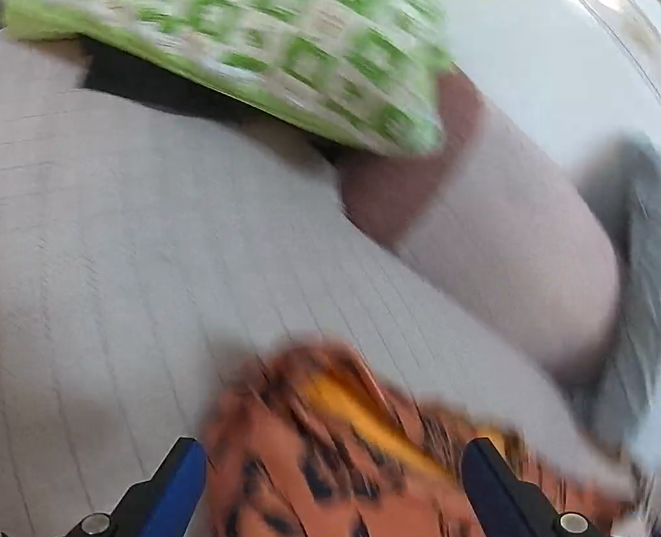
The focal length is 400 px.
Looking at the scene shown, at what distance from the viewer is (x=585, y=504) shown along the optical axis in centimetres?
33.2

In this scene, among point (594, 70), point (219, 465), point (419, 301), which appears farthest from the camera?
point (594, 70)

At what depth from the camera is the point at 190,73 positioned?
0.318 meters

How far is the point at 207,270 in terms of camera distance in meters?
0.293

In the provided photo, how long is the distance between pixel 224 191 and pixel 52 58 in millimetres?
282

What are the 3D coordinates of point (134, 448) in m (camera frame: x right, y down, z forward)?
(-0.107, 0.093, 0.182)

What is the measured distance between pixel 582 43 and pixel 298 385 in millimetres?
771

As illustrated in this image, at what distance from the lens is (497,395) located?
1.370 feet

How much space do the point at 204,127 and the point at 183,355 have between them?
256mm

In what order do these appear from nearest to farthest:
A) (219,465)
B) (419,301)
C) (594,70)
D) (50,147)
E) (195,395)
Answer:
(219,465), (195,395), (50,147), (419,301), (594,70)

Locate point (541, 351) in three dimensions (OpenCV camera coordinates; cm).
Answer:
(33.5, 12.0, 56.0)

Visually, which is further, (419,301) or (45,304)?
(419,301)

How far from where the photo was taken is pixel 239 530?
0.506ft

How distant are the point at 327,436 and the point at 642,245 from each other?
65.3cm

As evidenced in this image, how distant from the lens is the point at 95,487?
155 millimetres

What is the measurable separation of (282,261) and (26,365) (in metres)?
0.224

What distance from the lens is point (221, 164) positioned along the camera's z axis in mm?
371

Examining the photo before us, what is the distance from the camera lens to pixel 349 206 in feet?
1.651

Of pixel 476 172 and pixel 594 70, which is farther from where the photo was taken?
pixel 594 70

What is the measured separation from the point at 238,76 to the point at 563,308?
523mm

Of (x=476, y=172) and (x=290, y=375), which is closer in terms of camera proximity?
(x=290, y=375)

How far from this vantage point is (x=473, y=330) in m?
0.482

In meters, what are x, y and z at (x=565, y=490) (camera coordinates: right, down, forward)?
(0.264, 0.234, 0.337)
